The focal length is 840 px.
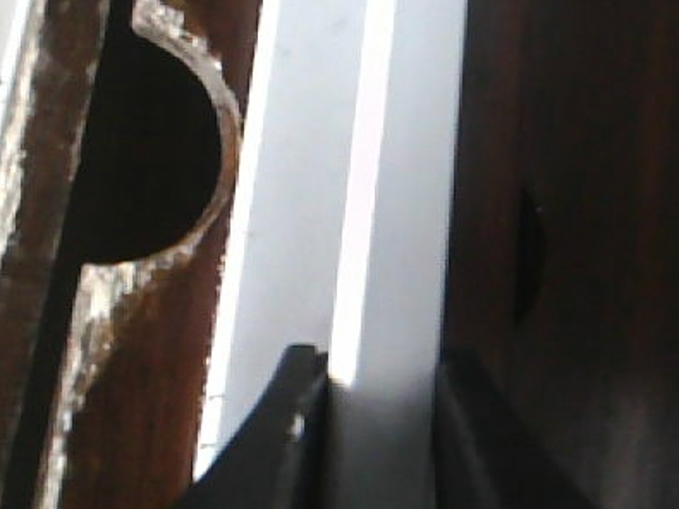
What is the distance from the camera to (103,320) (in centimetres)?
13.6

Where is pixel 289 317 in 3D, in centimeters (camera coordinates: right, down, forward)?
(-0.8, 0.9, 13.2)

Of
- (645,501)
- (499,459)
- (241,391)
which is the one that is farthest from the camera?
(645,501)

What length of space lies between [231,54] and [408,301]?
63 millimetres

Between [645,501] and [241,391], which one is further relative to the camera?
[645,501]

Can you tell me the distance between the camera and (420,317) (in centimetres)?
10.3

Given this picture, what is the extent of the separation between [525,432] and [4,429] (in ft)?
0.293

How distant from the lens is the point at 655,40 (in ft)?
0.677

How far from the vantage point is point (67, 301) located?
14.5cm

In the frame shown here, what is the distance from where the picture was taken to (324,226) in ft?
0.445

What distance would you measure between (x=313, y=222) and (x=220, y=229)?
0.015 m

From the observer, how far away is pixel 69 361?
13.9 centimetres

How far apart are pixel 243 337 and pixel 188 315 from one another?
1.2cm

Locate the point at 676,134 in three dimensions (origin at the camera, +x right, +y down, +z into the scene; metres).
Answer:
(0.084, -0.030, 0.206)

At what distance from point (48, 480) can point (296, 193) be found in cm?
5.8

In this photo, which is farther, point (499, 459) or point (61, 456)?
point (61, 456)

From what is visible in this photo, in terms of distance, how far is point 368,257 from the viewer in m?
0.101

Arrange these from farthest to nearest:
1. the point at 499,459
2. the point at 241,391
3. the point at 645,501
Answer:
the point at 645,501 > the point at 241,391 > the point at 499,459

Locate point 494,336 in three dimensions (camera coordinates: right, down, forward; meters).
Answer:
(0.033, 0.017, 0.181)

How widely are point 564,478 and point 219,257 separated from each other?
71 millimetres

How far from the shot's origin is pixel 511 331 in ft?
0.604

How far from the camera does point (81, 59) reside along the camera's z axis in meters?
0.150

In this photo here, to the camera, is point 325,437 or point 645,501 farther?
point 645,501
